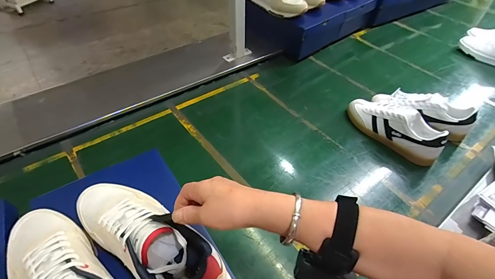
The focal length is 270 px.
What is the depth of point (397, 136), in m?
0.749
